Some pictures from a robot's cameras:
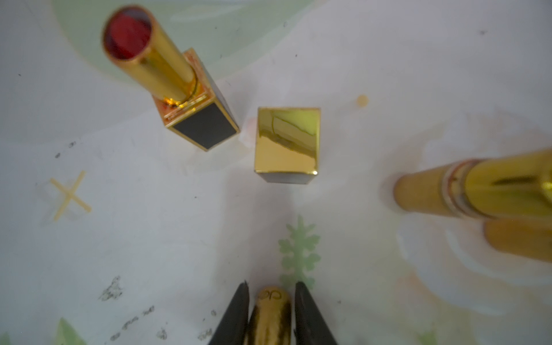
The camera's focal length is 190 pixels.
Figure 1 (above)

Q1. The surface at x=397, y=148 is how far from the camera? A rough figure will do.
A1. 10 centimeters

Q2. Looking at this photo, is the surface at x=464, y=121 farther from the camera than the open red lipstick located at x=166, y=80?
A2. Yes

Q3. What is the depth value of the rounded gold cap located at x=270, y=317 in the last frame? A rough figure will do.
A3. 8 centimeters

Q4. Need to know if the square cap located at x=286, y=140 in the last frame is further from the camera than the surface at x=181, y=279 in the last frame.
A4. No

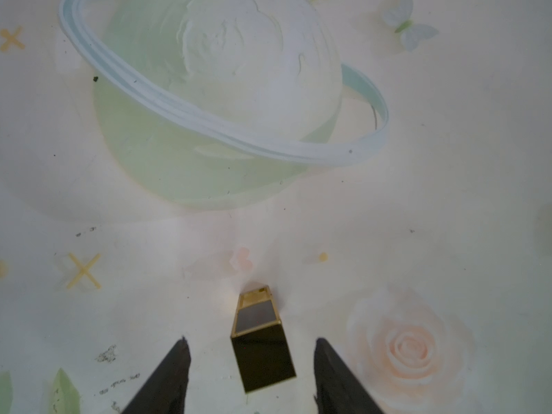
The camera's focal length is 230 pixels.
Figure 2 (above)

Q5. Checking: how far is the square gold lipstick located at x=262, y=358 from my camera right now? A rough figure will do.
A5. 10 centimeters

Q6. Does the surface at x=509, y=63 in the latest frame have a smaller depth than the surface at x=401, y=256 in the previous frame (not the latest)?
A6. No

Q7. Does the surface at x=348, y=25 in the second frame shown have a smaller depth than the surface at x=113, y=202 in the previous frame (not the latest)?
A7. No

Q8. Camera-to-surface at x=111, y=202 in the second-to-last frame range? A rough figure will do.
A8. 11 centimeters

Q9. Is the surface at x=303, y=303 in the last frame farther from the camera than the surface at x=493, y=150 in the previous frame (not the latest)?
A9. Yes

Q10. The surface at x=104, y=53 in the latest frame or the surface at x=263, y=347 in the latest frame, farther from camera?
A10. The surface at x=104, y=53 in the latest frame

